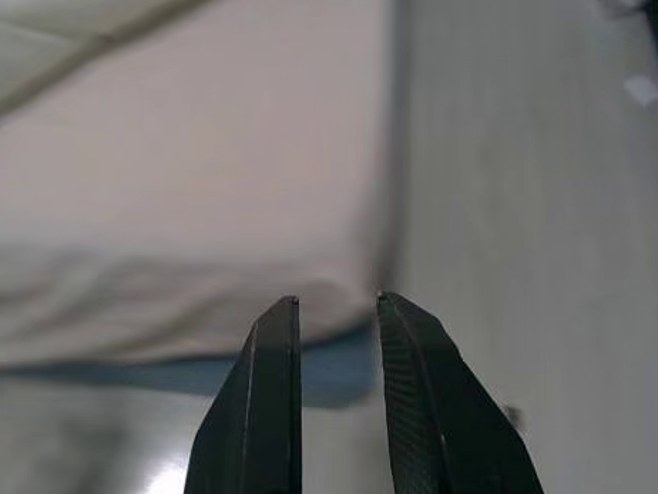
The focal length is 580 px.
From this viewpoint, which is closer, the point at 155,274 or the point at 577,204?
the point at 155,274

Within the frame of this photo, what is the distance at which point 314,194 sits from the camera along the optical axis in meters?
0.394

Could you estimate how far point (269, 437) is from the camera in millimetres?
72

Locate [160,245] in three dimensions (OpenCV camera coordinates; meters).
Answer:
(-0.111, -0.001, 0.372)

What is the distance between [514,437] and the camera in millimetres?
77

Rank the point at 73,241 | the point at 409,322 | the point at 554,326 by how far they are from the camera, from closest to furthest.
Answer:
the point at 409,322 → the point at 73,241 → the point at 554,326

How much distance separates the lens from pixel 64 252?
0.370 metres

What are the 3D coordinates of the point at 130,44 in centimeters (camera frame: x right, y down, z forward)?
(-14.5, -14.8, 41.0)

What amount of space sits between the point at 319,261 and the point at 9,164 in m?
0.216

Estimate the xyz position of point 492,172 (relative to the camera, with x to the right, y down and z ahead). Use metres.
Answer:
(0.252, -0.115, 0.921)

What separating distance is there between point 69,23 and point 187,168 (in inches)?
4.68

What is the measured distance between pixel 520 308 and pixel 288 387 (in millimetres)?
826

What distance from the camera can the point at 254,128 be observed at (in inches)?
15.96

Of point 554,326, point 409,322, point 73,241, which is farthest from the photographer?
point 554,326

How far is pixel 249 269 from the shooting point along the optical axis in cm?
38.4

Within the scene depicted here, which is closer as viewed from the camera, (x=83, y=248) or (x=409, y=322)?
(x=409, y=322)

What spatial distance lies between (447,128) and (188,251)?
25.95 inches

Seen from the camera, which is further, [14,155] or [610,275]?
[610,275]

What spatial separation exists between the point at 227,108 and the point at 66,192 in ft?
0.410

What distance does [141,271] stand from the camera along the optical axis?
0.381 m

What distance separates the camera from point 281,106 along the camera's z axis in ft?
1.363

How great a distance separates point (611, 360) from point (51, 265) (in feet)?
2.518

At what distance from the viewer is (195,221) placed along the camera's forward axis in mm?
377
